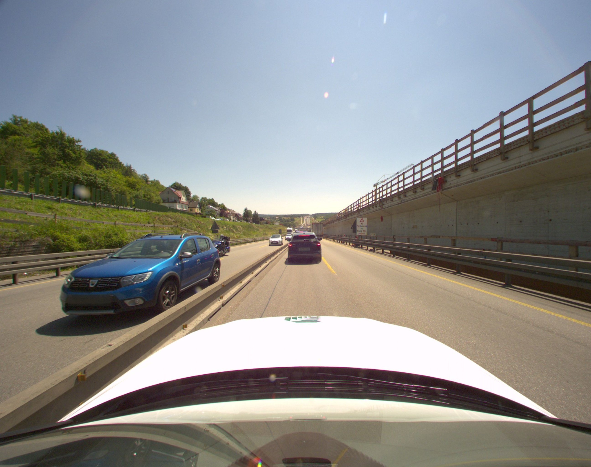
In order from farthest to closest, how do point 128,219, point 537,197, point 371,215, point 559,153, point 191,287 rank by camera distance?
point 371,215 → point 128,219 → point 537,197 → point 559,153 → point 191,287

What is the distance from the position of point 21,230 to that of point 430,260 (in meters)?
18.5

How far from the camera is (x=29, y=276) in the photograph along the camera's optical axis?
878 cm

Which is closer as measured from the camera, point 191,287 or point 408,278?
point 191,287

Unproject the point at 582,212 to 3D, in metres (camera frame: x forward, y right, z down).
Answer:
(7.40, 9.46, -0.66)

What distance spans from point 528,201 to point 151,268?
13.6 metres

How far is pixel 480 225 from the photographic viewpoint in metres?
11.6

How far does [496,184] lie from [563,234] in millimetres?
3099

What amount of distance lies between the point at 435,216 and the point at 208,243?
15291mm

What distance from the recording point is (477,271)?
8.25 m

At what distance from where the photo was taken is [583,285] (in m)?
4.37

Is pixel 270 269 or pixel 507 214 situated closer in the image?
pixel 270 269

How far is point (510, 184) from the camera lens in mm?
9603

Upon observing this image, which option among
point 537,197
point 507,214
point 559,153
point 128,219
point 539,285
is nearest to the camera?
point 539,285

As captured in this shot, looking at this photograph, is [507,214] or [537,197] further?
[507,214]

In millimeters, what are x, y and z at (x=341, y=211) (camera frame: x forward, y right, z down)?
(48869, 9233, -4623)

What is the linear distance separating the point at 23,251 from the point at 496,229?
68.5ft

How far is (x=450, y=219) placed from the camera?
549 inches

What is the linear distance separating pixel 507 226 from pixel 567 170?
319 centimetres

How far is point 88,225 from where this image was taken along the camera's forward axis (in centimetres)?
1443

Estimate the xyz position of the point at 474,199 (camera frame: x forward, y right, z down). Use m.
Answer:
(12.04, 9.52, -1.75)

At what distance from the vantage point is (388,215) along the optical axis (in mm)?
24233

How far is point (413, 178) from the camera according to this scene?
1625cm
